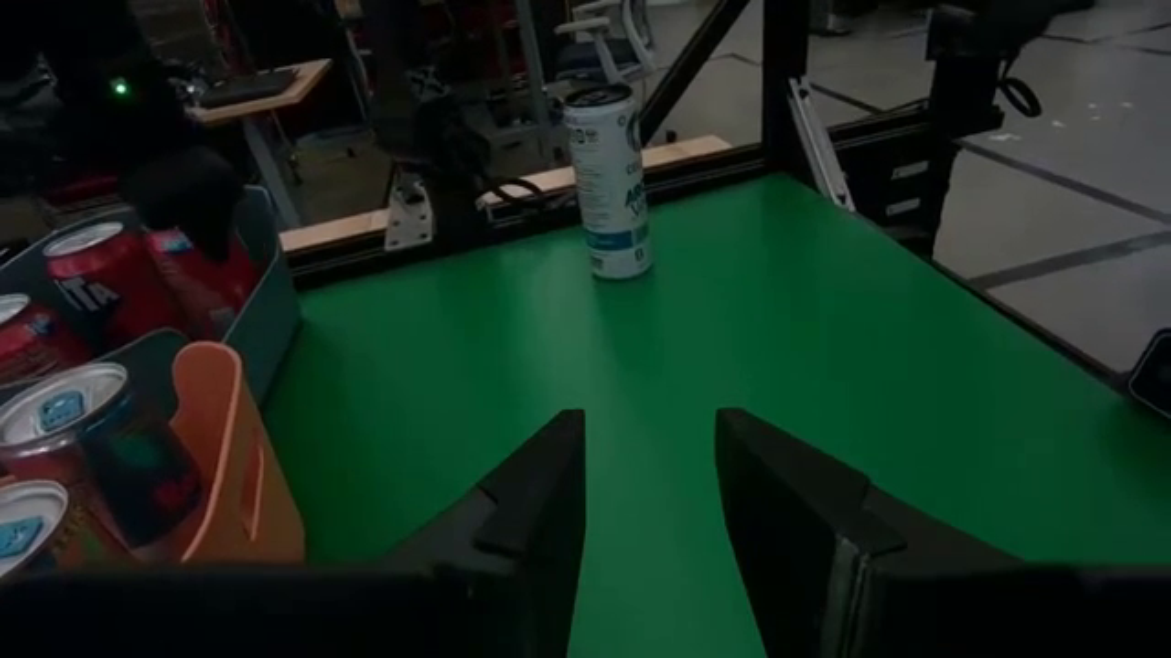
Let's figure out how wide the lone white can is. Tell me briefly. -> Approximately 5.4 centimetres.
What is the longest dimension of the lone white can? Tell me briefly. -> I'd put the lone white can at 15.7 centimetres.
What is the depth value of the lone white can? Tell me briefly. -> 47.6 centimetres.
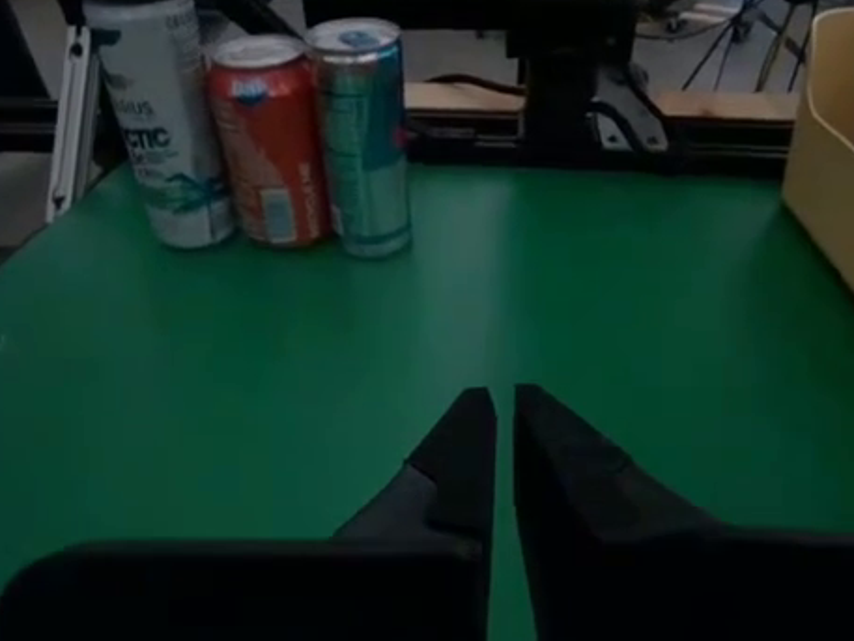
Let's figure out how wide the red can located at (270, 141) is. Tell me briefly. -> Approximately 5.7 centimetres.
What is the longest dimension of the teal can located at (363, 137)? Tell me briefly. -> I'd put the teal can located at (363, 137) at 14.0 centimetres.
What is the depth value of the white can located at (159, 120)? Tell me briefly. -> 34.3 centimetres.
